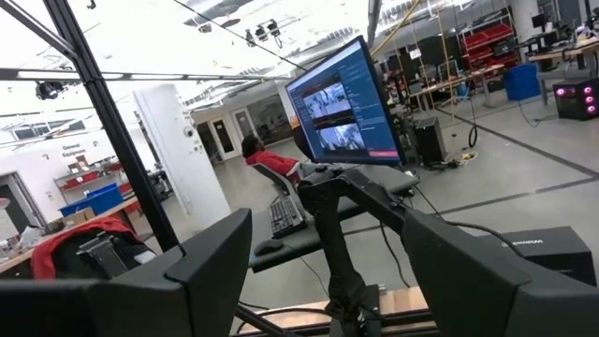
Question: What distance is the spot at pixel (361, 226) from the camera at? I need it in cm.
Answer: 316 cm

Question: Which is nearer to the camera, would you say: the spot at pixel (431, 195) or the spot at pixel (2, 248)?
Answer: the spot at pixel (2, 248)

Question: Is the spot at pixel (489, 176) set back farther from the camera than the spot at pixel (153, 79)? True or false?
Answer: false

